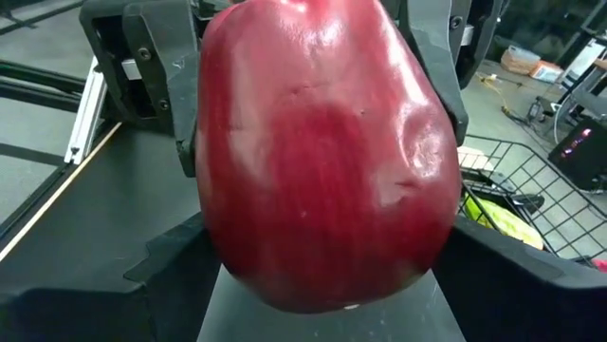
I want to know how far the fruit seen at 322,162 is from the point at 500,49. In inches, please.
Answer: 213.0 in
is the point at 245,166 nearer to camera compared to the point at 500,49
True or false?
Answer: True
Estimate depth: the fruit seen at 322,162. In inches, please.
Answer: 2.7 in
What distance separates the point at 288,290 from the point at 245,210 in inches?
Answer: 0.9 in
Work out how far the point at 199,228 is from the camera's viewpoint. In inches, please.
Answer: 3.3 in
